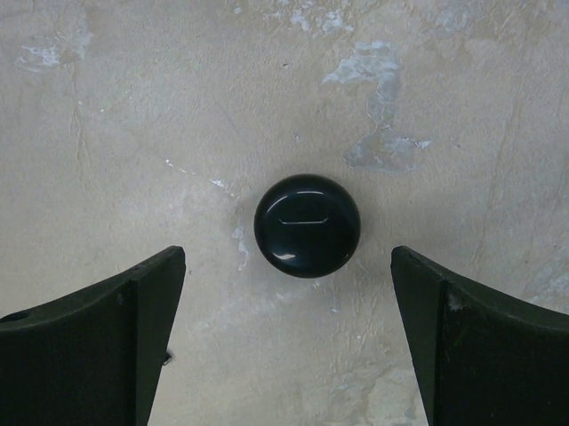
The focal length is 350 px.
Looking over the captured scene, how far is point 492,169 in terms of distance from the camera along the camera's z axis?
0.157 metres

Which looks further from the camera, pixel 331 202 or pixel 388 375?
pixel 388 375

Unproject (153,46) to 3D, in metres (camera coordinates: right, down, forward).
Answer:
(-0.065, -0.081, 0.163)

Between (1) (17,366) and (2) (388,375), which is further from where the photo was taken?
(2) (388,375)

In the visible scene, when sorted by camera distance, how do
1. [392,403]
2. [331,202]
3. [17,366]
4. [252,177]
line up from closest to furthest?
1. [17,366]
2. [331,202]
3. [252,177]
4. [392,403]

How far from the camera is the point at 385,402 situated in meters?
0.197

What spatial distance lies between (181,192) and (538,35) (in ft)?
0.568

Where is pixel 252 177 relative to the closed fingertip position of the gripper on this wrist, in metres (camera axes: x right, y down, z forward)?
(-0.017, -0.035, 0.023)

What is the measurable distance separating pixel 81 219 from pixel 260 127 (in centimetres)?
11.4

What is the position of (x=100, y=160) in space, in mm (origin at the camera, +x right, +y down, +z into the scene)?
(-99, -30, 181)

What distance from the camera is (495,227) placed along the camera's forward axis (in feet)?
0.535

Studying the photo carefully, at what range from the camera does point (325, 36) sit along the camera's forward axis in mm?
152

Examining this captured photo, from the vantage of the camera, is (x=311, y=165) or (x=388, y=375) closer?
(x=311, y=165)

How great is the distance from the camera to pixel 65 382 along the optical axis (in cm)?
7.2

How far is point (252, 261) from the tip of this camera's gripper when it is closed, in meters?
0.041

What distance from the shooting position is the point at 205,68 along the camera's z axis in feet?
0.532

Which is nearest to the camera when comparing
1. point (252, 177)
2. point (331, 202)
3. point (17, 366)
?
point (17, 366)

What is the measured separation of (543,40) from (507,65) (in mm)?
15

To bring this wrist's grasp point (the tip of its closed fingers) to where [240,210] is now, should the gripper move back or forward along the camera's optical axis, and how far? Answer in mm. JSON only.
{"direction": "forward", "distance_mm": 29}

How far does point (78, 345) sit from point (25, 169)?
16.0 centimetres

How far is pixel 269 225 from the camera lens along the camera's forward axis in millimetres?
157

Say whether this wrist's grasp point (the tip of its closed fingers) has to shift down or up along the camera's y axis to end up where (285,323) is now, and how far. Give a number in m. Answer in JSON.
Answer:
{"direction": "down", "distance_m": 0.043}

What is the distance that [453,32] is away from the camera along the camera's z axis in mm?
145

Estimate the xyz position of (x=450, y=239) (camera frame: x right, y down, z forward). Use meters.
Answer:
(0.077, 0.010, 0.167)

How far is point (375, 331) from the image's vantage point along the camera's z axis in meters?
0.186

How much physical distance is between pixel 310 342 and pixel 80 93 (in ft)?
0.581

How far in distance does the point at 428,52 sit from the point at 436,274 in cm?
9.8
